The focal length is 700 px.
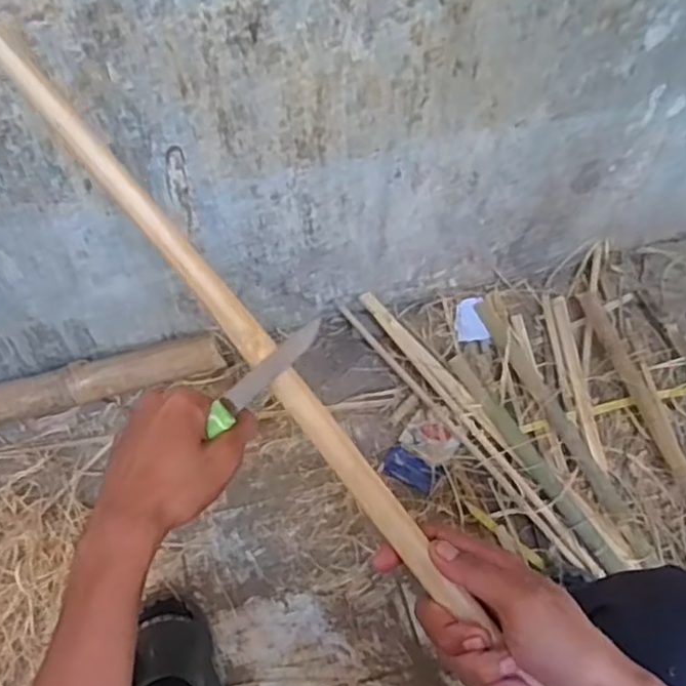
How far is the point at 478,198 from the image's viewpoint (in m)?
1.15

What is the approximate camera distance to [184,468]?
444 millimetres

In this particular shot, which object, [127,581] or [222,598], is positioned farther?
[222,598]

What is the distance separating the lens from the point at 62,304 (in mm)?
1088

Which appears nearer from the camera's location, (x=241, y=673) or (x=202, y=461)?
(x=202, y=461)

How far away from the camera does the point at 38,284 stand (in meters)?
1.04

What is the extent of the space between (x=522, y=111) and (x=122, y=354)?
71.3cm

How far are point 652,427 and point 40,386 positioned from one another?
1.00 m

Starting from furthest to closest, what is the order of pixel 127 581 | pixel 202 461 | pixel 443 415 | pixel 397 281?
1. pixel 397 281
2. pixel 443 415
3. pixel 202 461
4. pixel 127 581

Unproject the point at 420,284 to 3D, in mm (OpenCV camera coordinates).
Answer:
(136, -93, 1276)

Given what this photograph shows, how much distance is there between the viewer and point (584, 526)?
1015 mm

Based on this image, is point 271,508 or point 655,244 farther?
point 655,244

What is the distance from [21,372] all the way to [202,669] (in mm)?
588

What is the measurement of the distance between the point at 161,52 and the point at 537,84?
1.607ft

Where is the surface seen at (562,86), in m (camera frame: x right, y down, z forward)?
(0.294, -0.332, 1.024)

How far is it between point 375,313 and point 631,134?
462mm

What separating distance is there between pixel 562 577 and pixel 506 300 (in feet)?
1.75

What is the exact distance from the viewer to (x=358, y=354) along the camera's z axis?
48.46 inches

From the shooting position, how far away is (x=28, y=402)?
1.16 m

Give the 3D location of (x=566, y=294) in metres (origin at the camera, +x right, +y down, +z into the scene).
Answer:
(0.404, -0.077, 1.313)

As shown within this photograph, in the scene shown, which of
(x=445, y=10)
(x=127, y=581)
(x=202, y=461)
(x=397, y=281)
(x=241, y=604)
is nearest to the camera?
(x=127, y=581)

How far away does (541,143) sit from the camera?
1.10 metres

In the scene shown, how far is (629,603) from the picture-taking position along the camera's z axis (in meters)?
0.46
